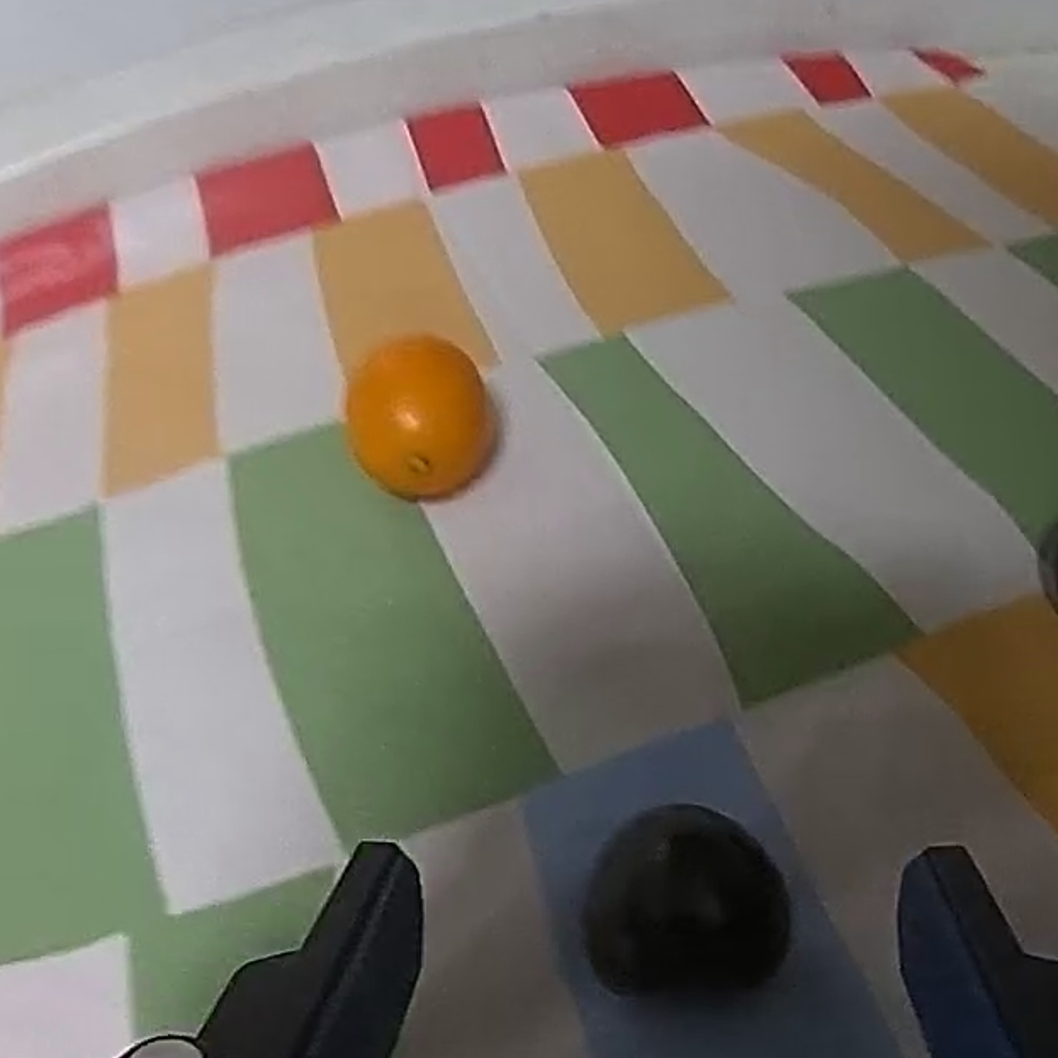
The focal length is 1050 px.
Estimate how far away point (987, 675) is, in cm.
17.8
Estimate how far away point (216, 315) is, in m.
0.273
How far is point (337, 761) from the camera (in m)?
0.171
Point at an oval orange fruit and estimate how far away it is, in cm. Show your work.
Location: (420, 432)
Edge pixels: (347, 431), (491, 403)
Span in pixels = √((491 - 347)² + (431 - 403)²) = 147 px
Actual span ≈ 3.0 cm
Depth = focal length · actual span / span in pixels = 1050 · 3.0 / 147 = 21.4 cm
